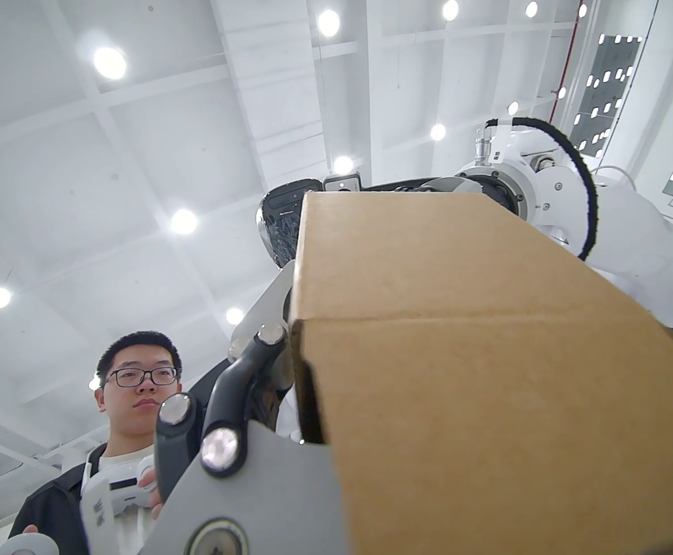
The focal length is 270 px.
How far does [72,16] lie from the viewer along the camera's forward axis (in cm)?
214.9

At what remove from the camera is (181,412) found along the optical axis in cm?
6.8

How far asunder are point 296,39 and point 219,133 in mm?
1483

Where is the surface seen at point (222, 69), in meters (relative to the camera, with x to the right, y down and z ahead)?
(-1.372, -2.475, 3.026)

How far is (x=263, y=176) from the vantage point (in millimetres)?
3762

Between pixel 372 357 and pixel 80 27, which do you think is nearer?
pixel 372 357

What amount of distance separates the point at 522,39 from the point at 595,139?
2551mm

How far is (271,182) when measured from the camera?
387.3cm

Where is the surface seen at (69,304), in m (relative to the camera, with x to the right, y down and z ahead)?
(-3.744, 0.386, 3.539)

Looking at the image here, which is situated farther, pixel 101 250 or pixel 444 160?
pixel 444 160

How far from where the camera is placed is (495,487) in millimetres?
46

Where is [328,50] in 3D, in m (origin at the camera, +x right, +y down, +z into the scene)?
(-0.113, -3.001, 3.387)

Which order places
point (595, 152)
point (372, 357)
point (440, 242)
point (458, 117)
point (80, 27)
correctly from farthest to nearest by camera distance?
point (595, 152)
point (458, 117)
point (80, 27)
point (440, 242)
point (372, 357)

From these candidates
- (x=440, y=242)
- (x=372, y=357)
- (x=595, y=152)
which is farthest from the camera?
(x=595, y=152)

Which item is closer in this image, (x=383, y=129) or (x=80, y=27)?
(x=80, y=27)

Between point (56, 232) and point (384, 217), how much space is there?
4.539 meters

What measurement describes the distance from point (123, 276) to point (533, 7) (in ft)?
25.580

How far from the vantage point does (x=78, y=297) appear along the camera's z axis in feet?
11.667

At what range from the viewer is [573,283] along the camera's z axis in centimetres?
7.4

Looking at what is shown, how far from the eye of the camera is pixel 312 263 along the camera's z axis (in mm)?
76

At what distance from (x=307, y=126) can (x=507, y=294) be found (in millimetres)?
4182

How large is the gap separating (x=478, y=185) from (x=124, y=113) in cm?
402.1

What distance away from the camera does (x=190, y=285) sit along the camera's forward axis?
427.8 cm
